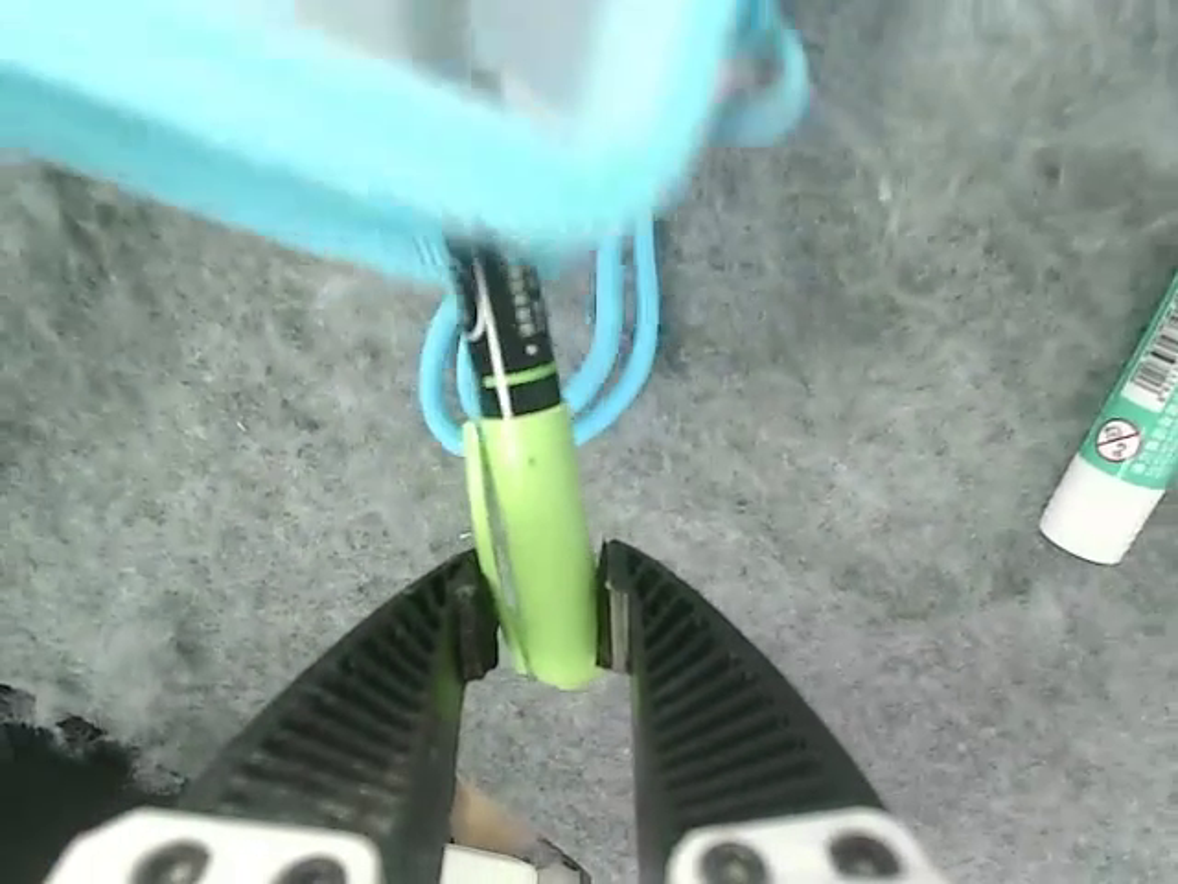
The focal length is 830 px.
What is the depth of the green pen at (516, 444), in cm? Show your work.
Physical size ≈ 6.5 cm
Edge pixels: (485, 248), (556, 686)
Size in pixels = √((556 − 485)² + (686 − 248)²) = 444 px
Depth = focal length × physical size ÷ size in pixels = 830 × 6.5 ÷ 444 = 12.2 cm
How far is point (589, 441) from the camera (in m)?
0.212
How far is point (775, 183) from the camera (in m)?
0.186
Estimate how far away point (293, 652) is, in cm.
24.0
